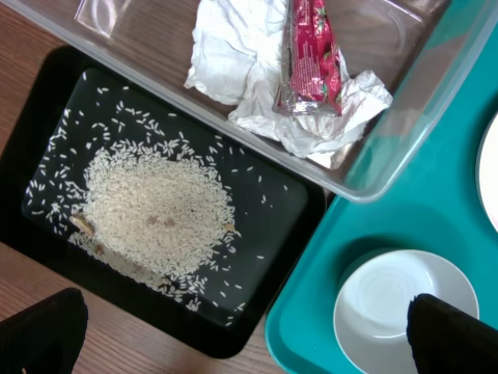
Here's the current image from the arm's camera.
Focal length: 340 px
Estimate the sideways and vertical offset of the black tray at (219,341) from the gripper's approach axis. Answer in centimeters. The sideways and vertical offset from the gripper's axis to the black tray at (219,341) is 2.9 centimeters to the left and 20.7 centimeters down.
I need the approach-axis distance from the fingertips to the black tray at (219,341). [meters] Still 0.158 meters.
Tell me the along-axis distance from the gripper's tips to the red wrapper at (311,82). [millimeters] About 196 millimeters, forward only.
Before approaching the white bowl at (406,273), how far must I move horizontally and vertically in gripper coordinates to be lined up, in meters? The alignment correction needed for the white bowl at (406,273) in the tool frame is 0.151 meters to the right and 0.143 meters down.
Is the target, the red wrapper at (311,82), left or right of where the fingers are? Pretty sure it's right.
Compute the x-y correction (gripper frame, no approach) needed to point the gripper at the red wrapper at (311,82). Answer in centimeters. You'd move 4.8 centimeters to the right and 3.1 centimeters up.
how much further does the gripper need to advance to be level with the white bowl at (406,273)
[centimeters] 18.3 centimeters ahead.
